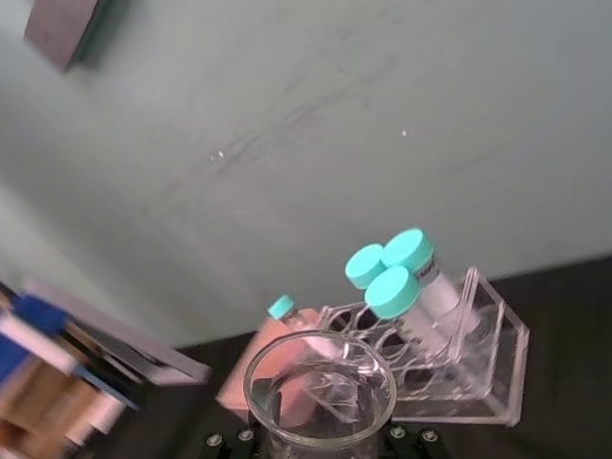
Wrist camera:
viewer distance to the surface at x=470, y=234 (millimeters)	761
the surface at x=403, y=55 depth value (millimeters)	601
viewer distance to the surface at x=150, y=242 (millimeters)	1195
